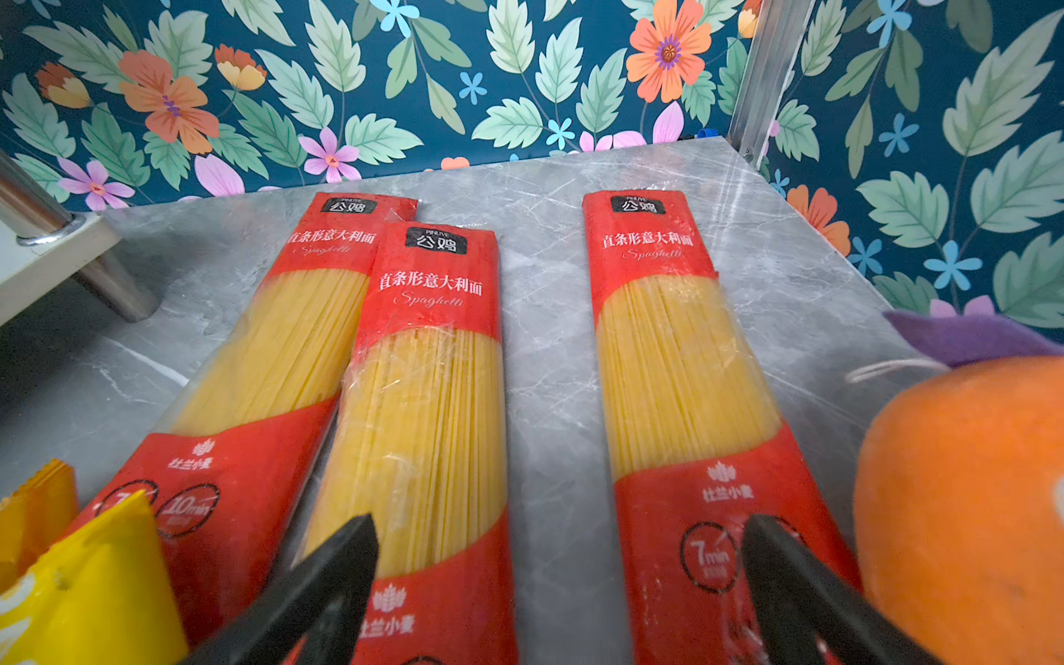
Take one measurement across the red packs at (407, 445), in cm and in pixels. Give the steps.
True size ~ 7.9 cm
Opposite edges: (332, 449), (507, 441)
Size in pixels = sqrt((507 - 332)**2 + (449 - 441)**2) = 175 px
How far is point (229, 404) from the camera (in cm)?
18.5
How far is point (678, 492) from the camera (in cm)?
14.9
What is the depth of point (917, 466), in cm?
11.3
